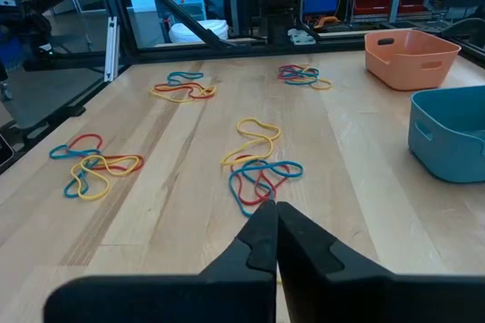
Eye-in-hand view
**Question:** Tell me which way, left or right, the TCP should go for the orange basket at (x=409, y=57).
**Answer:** Right

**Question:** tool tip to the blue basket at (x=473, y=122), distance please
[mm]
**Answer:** 346 mm

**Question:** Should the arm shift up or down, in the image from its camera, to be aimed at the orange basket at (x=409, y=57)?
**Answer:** Up

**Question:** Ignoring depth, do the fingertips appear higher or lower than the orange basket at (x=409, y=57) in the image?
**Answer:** Lower

